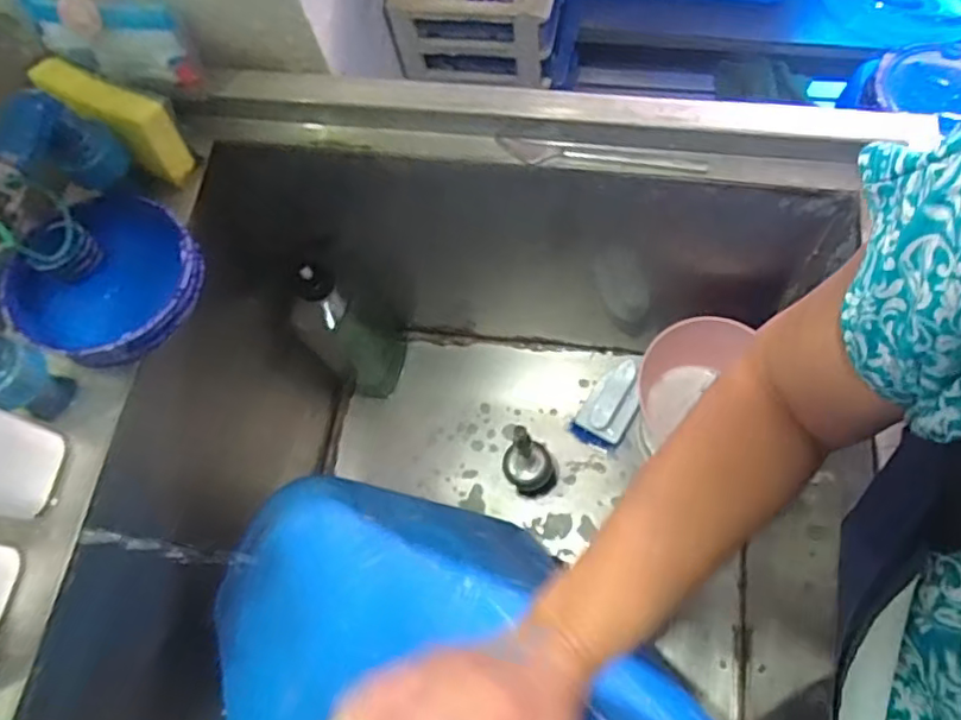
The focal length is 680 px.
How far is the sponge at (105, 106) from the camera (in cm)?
50.1
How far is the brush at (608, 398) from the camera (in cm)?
81.8
